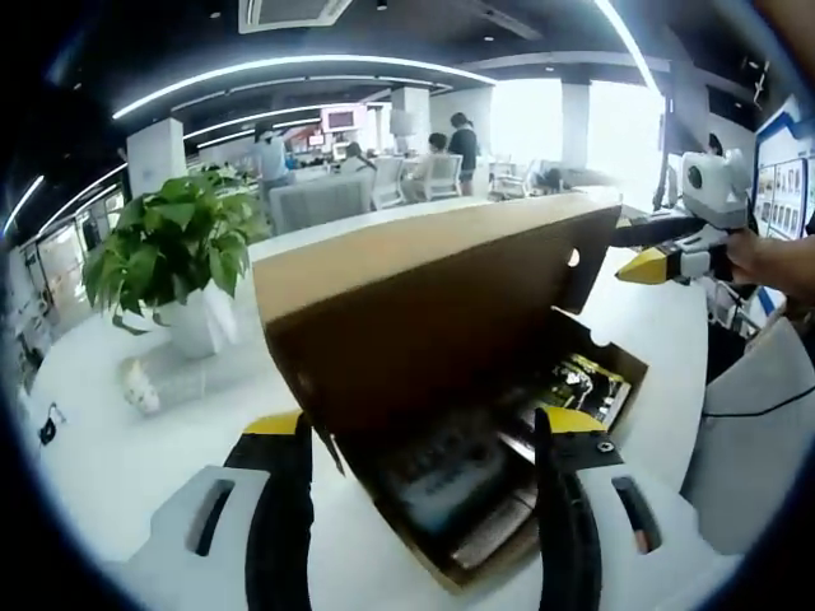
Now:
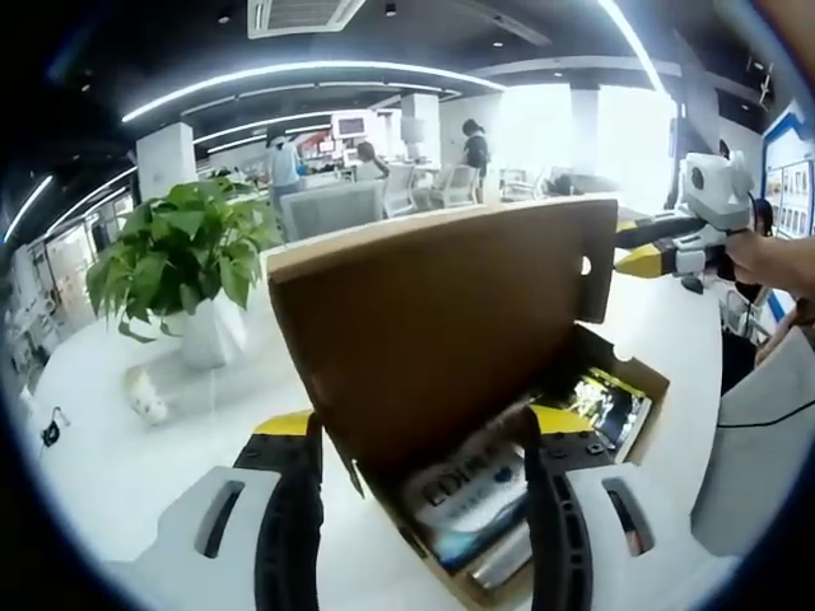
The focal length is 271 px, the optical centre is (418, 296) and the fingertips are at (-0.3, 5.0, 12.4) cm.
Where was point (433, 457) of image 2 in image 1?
[411, 435]
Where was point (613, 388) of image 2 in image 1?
[591, 374]
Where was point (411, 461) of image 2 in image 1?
[390, 438]
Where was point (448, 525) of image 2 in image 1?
[425, 501]
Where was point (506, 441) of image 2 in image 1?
[482, 420]
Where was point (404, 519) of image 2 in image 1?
[380, 493]
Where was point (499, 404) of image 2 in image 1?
[476, 385]
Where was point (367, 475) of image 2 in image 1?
[346, 452]
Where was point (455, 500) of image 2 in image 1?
[432, 477]
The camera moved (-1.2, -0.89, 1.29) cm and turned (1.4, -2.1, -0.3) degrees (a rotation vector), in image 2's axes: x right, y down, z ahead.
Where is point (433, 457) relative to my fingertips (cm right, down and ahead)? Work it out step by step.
Match in image 1: (411, 435)
Lens distortion: too large to triangulate
Depth by eye ≈ 20.0 cm
Right of the camera ≈ 1.3 cm
Down from the camera ≈ 13.7 cm
Offset = (right, down, depth) - fingertips = (1.3, 13.7, 20.0) - (-0.3, 5.0, 12.4) = (1.6, 8.7, 7.6) cm
Between the fingers? no
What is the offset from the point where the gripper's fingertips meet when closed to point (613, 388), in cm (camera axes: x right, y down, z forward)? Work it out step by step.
Match in image 1: (591, 374)
Lens distortion: too large to triangulate
Depth by eye ≈ 23.1 cm
Right of the camera ≈ 21.8 cm
Down from the camera ≈ 10.4 cm
Offset = (right, down, depth) - fingertips = (21.8, 10.4, 23.1) - (-0.3, 5.0, 12.4) = (22.1, 5.4, 10.7) cm
Between the fingers? no
